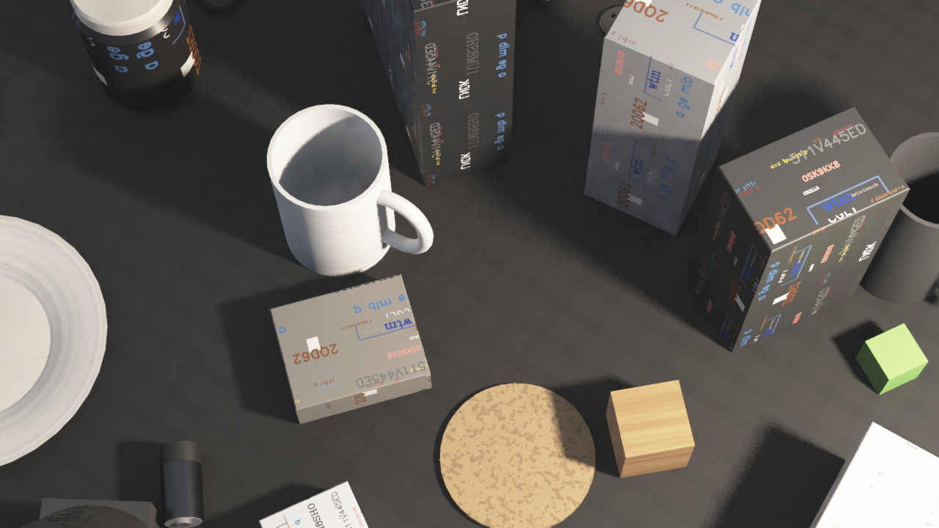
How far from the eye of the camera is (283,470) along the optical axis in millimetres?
1017

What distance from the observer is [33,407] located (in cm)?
102.6

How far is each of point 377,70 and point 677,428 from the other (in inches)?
13.75

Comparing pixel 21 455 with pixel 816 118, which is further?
pixel 816 118

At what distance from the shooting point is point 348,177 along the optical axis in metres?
1.097

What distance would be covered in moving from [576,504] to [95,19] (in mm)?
441

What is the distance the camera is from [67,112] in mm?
1128

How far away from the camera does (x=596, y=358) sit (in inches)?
41.24

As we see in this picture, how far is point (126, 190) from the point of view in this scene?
1.102m

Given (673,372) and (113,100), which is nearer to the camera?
(673,372)

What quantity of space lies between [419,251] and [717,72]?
0.243 meters

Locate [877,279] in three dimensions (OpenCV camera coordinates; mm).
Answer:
(269, 10, 1045)

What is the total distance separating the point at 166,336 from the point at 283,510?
0.518 feet

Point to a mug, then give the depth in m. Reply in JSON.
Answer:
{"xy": [335, 174], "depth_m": 1.093}

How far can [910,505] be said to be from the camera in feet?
3.037

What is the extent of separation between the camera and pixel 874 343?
101.9cm

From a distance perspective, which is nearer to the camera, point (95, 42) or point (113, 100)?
point (95, 42)

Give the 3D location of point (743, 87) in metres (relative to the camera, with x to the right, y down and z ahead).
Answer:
(0.196, -0.126, 1.133)
